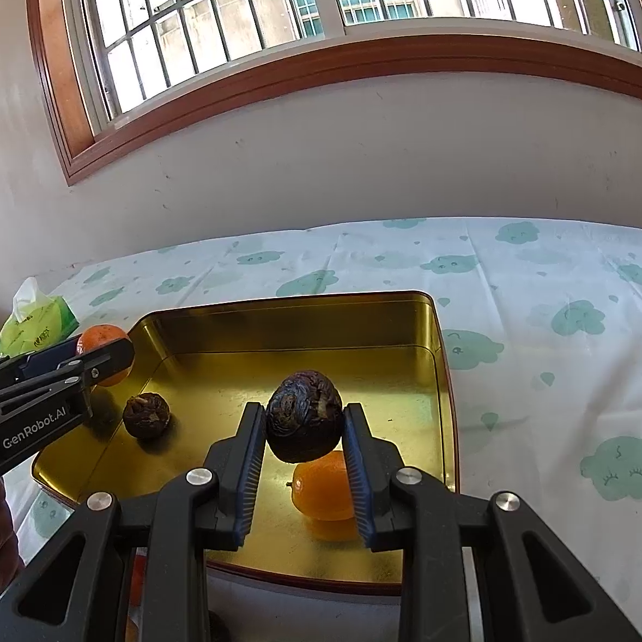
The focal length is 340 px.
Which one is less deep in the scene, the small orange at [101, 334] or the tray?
small orange

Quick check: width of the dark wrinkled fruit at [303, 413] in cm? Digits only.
2.7

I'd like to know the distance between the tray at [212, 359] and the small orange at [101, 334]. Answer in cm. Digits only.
11.1

